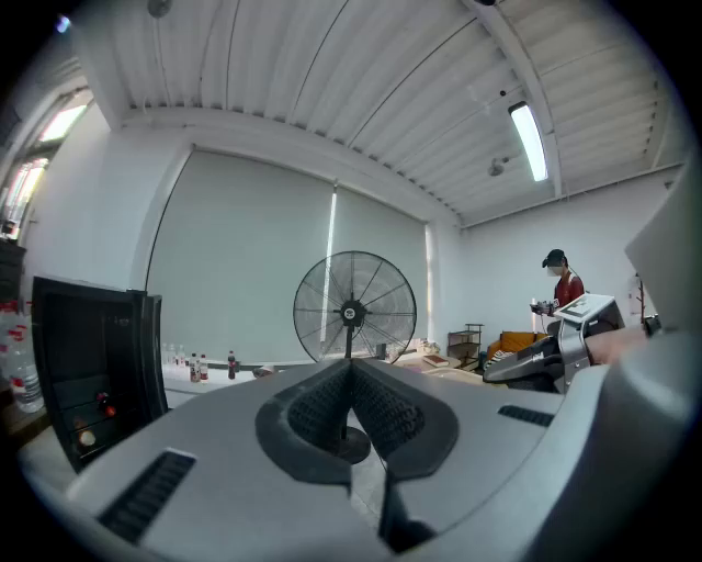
Input: Checking: how far is the surface at (247, 308) from my camera right now?
(1) 0.96m
(2) 1.48m
Output: (2) 1.48m
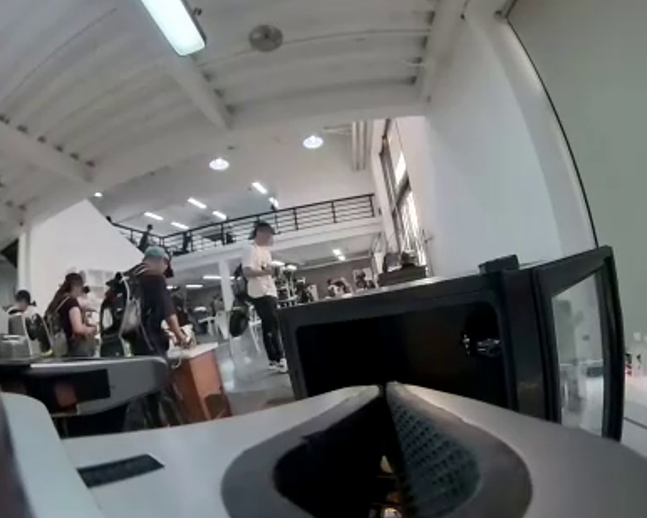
Input: Checking: how far is the surface at (530, 89) from my camera right now?
(1) 0.54m
(2) 1.01m
(3) 1.90m
Output: (2) 1.01m
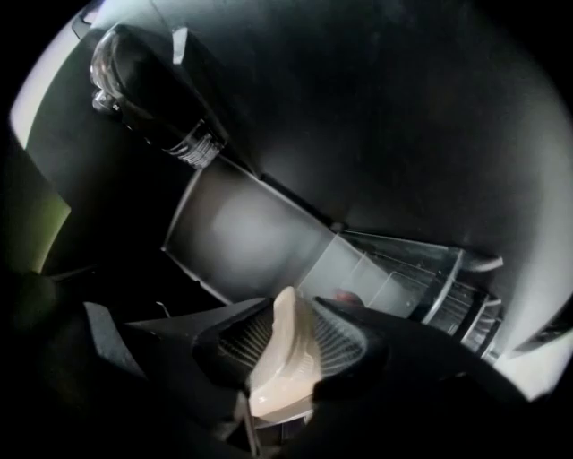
Input: Checking: how far is the surface at (198, 146) from my camera right now?
(1) 0.16m
(2) 0.24m
(3) 0.52m
(4) 0.35m
Output: (1) 0.16m
